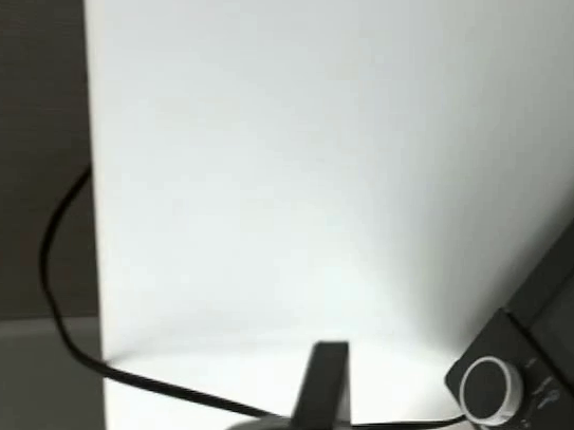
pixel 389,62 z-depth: 416 millimeters
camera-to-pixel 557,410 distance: 431 millimeters
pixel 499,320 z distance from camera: 489 millimeters
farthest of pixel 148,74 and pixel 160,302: pixel 160,302
